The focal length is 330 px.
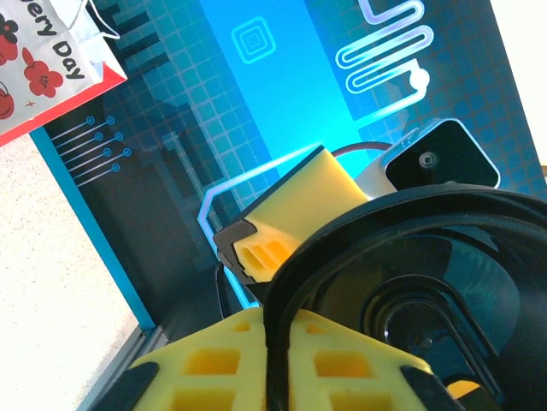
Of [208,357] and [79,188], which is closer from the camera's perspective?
[208,357]

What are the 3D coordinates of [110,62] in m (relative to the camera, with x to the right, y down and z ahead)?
(-0.220, -0.191, 0.445)

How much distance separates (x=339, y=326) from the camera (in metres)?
0.078

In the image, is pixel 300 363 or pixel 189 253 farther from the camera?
pixel 189 253

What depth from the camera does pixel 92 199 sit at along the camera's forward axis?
73.1cm

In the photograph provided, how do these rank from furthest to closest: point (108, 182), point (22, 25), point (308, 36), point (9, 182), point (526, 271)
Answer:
point (108, 182), point (308, 36), point (9, 182), point (22, 25), point (526, 271)

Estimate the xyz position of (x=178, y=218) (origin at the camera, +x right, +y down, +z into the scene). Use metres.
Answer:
(-0.211, 0.030, 0.739)

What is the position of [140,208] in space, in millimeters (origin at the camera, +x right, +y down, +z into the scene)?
(-294, 8, 735)

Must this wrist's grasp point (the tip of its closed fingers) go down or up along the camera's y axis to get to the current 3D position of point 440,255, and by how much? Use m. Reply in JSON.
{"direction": "up", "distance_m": 0.020}

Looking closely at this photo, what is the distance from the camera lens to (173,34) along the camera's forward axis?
675 millimetres

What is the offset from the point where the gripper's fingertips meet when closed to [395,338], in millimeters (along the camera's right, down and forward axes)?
(36, 7, 9)

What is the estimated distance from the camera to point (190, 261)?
756mm

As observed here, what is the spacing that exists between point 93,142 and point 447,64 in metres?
0.763

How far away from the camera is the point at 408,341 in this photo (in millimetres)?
102

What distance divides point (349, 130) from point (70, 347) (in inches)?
25.18

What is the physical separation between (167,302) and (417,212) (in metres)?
0.786

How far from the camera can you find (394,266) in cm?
9.8

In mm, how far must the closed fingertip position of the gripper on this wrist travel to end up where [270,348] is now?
15

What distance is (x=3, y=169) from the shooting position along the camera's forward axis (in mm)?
541

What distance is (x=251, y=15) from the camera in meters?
0.669

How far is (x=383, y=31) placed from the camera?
0.671 meters

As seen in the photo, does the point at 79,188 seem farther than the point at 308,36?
Yes

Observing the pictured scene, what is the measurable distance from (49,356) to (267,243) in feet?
1.738

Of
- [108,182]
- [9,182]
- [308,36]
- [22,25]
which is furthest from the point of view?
[108,182]

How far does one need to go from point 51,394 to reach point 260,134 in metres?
0.556

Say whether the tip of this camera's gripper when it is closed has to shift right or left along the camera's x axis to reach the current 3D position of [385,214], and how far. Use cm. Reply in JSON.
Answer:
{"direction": "right", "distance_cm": 2.3}

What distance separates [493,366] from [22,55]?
0.495 m
